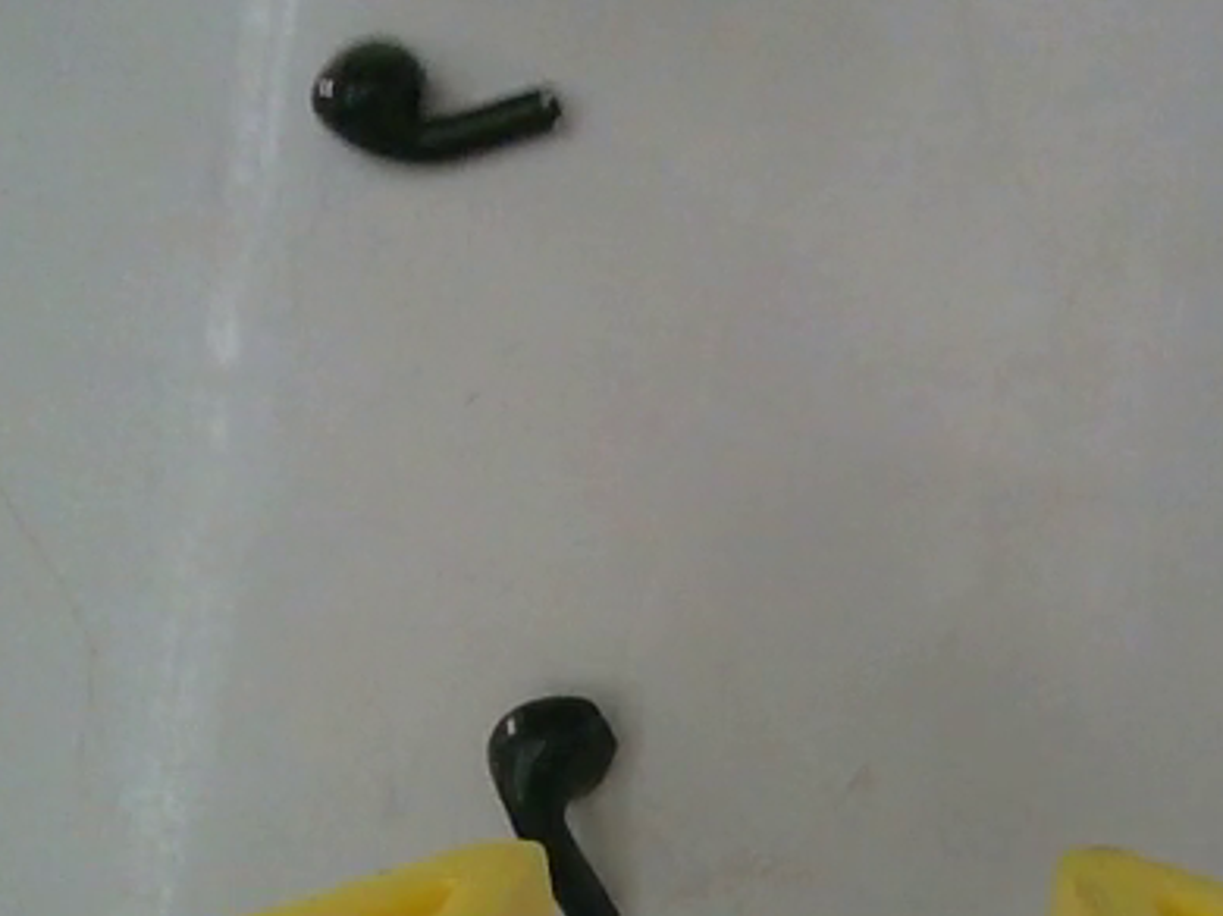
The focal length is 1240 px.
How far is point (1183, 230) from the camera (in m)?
0.169
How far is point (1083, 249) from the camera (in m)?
0.169
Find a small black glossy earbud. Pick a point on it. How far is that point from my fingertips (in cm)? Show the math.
Where the fingertips would meet: at (798, 901), depth: about 9.4 cm
Small black glossy earbud: at (371, 83), depth: about 16.5 cm
Ahead = object depth - fingertip depth = 16.5 - 9.4 = 7.1 cm
Right of the fingertips: about -5.6 cm
Down from the fingertips: about -8.4 cm
Distance = sqrt(ahead^2 + right^2 + down^2) = sqrt(7.1^2 + (-5.6)^2 + (-8.4)^2) = 12.3 cm
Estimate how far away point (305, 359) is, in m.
0.171
